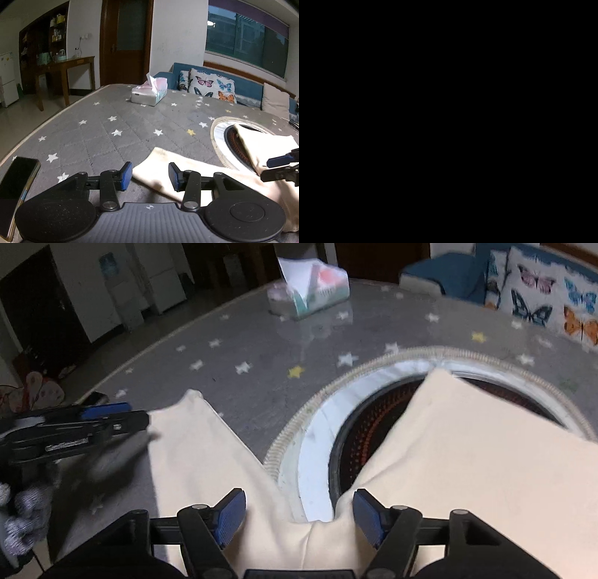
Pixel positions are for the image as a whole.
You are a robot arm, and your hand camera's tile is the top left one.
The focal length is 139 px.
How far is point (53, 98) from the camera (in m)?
2.213
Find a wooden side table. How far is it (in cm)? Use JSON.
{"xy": [63, 67], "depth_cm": 142.2}
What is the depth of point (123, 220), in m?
0.050
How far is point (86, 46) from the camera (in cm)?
189.2
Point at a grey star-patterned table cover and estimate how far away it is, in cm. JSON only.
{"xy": [112, 134], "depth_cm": 28.5}
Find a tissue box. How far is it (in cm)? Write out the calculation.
Location: (148, 93)
Opposite edges: (146, 105), (152, 76)
Size in pixels = sqrt((152 - 146)^2 + (105 - 76)^2) = 30 px
Physical size ≈ 9.3 cm
Depth = focal length * physical size / size in pixels = 139 * 9.3 / 30 = 43.1 cm
